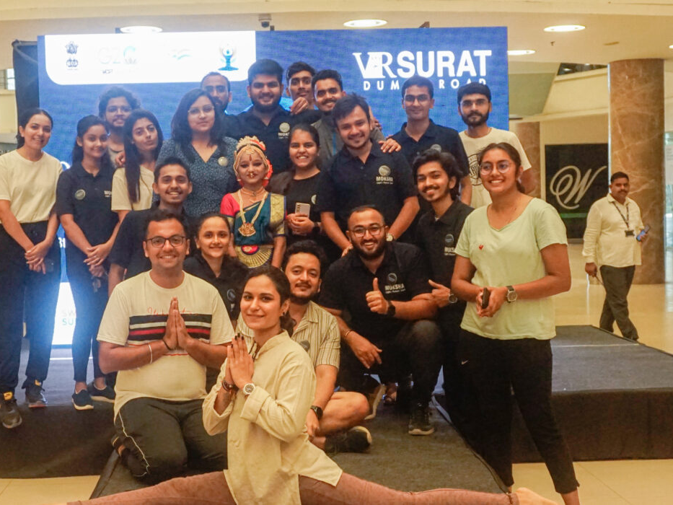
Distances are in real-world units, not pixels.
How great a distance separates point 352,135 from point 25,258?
180cm

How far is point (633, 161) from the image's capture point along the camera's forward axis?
1233cm

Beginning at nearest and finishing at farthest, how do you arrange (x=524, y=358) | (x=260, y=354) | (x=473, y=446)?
1. (x=260, y=354)
2. (x=524, y=358)
3. (x=473, y=446)

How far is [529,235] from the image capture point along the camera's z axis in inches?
140

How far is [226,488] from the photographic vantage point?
302cm

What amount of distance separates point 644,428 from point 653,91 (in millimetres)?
8619

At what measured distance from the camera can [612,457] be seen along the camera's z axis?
4823 mm

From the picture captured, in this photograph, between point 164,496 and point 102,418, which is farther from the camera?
point 102,418

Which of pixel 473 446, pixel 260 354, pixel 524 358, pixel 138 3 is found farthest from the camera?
pixel 138 3

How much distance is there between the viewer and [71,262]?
455 cm

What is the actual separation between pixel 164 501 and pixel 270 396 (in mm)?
599

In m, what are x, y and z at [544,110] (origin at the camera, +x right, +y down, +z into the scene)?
(4.56, -3.13, 19.57)

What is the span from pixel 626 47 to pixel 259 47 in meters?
6.35

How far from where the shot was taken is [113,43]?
6.45 m

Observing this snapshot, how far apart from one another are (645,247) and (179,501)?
34.8 feet

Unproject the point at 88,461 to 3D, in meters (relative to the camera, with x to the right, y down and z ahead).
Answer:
(-1.32, 1.11, 4.62)

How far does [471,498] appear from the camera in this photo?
9.93ft

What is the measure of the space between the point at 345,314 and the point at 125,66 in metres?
3.10

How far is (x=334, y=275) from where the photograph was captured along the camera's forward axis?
4.27m

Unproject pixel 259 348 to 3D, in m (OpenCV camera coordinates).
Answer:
(-0.27, 0.33, 3.02)

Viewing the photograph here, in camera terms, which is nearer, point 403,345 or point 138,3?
point 403,345

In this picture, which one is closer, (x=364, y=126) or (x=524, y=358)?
(x=524, y=358)

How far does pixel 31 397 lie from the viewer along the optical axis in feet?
15.0
